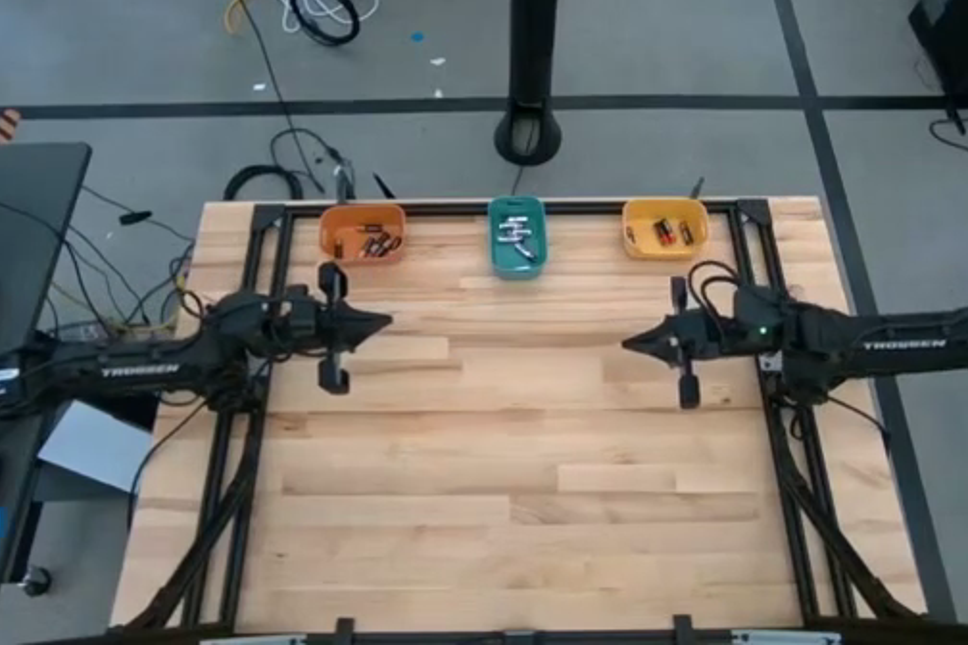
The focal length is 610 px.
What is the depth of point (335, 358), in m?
0.859
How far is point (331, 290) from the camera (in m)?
0.890
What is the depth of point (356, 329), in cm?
86.0
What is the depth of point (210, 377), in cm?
86.9
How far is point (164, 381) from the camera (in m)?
0.864
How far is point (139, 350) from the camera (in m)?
0.807
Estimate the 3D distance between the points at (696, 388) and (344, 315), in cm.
49.6
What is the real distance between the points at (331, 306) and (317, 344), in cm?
5.9
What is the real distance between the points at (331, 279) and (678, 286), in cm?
49.7
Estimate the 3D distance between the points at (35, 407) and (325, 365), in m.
0.354
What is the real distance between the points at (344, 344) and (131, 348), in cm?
27.2
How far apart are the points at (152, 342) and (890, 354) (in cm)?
101.5
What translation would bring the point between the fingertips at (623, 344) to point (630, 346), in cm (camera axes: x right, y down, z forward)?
0.9, 0.2, -1.1
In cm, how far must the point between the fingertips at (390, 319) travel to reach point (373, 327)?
2.7
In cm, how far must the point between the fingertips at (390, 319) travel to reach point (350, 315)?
5.6
